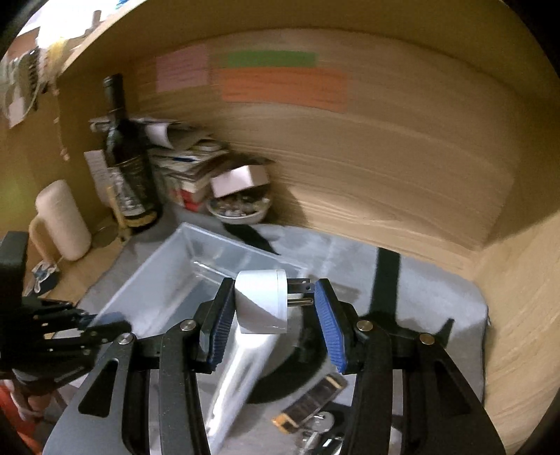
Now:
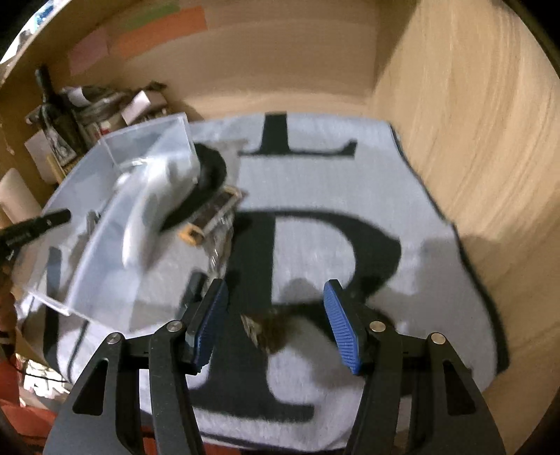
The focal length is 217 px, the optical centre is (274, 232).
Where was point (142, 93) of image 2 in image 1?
[244, 168]
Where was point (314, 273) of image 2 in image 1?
out of view
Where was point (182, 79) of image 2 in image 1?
[295, 163]
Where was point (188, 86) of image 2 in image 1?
[299, 171]
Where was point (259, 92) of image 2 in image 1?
[378, 215]
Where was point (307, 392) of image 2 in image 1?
out of view
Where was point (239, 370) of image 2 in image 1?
out of view
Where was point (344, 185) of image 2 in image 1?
hidden
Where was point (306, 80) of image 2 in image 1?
[430, 218]
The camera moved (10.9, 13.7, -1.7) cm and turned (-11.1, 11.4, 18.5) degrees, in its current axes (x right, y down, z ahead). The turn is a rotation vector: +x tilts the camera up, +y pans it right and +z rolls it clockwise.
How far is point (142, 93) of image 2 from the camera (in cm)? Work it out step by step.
Same point in image 1: (244, 168)
Lens distortion: too large to triangulate
Depth ≈ 28.5 cm
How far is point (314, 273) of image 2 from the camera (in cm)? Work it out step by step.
Same point in image 1: out of view, so can't triangulate
Depth ≈ 17.0 cm
